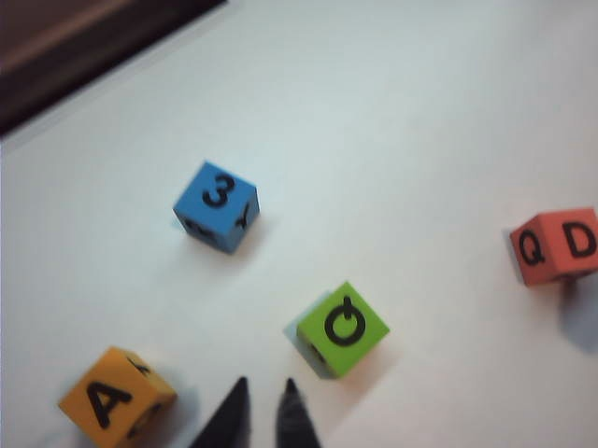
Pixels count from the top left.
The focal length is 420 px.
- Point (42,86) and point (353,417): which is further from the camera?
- Of the two, point (42,86) and point (353,417), the farther is point (42,86).
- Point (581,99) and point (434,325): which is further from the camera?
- Of the two, point (581,99) and point (434,325), the farther is point (581,99).
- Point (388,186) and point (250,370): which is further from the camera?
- Of the two, point (388,186) and point (250,370), the farther is point (388,186).
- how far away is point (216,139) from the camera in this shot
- In this image, the depth of point (216,139) is roughly 0.425 m.
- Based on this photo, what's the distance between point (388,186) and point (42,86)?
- Point (42,86) lies at a distance from point (388,186) of about 0.367 m.
